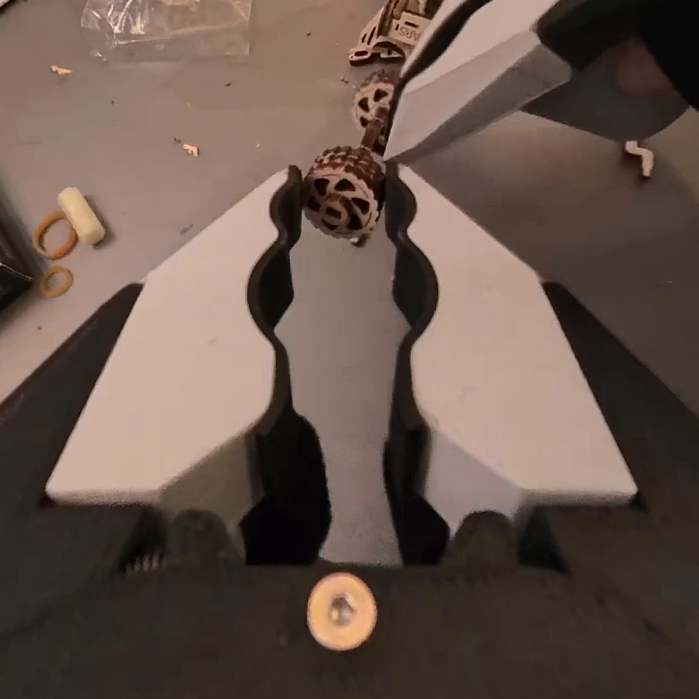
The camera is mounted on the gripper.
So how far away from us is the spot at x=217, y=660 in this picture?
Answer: 5.3 cm
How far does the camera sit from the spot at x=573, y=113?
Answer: 13.0 cm
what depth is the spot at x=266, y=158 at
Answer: 22.1 cm
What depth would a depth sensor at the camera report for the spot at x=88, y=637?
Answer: 5.4 cm
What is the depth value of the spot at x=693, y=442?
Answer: 7.3 cm
